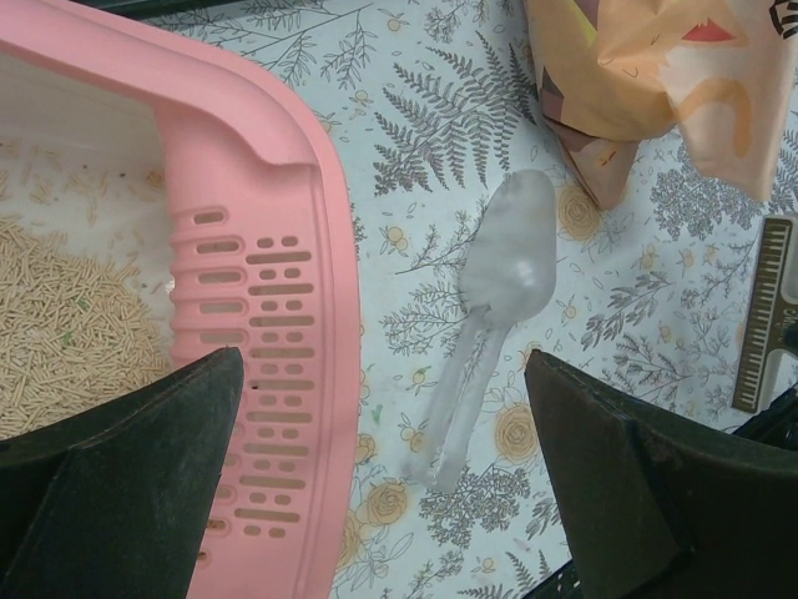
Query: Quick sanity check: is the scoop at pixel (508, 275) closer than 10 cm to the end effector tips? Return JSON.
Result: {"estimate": false}
